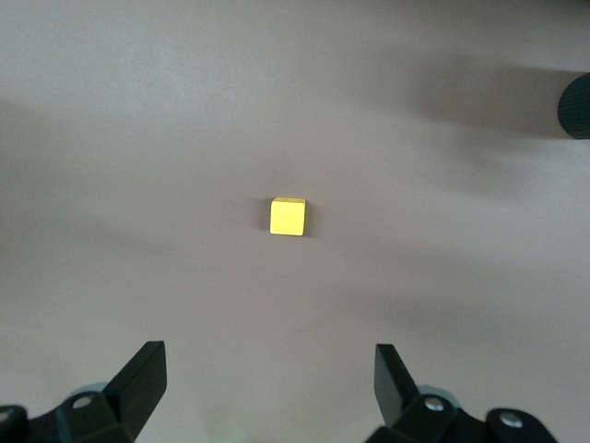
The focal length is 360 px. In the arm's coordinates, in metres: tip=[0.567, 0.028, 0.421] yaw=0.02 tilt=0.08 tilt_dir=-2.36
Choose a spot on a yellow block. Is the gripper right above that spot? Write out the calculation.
Yellow block: pixel (288, 211)
Spot straight below the gripper: (302, 219)
Offset right in the image ~ -0.022 m
Offset up in the image ~ 0.012 m
Image right, in the arm's axes = (cos(yaw), sin(yaw)) = (cos(0.02), sin(0.02)) = (1.000, 0.020)
Image up, in the arm's axes = (-sin(yaw), cos(yaw)) = (-0.020, 1.000)
Move = offset right * image right + offset up * image up = -0.022 * (1.000, 0.020) + 0.012 * (-0.020, 1.000) = (-0.022, 0.012) m
New position = tip + move = (0.567, 0.028) + (-0.022, 0.012) = (0.545, 0.040) m
Length of the move = sqrt((-0.022)**2 + 0.012**2) = 0.025 m
Lined up (within 0.02 m)? 0.025 >= 0.02, so no
